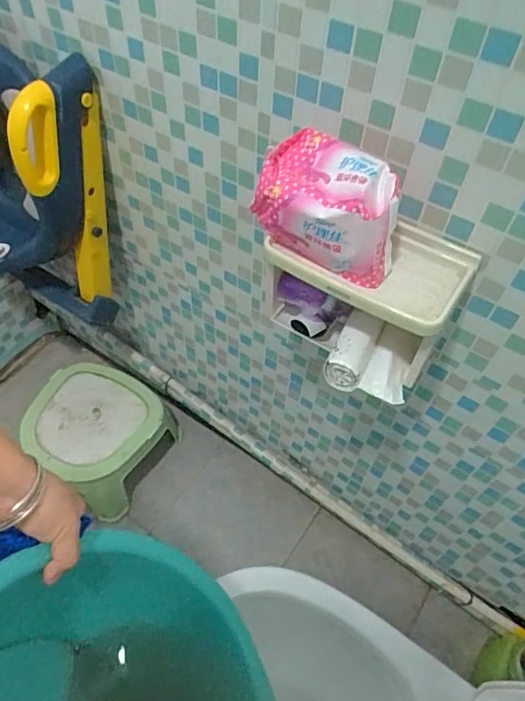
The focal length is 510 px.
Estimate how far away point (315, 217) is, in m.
0.50
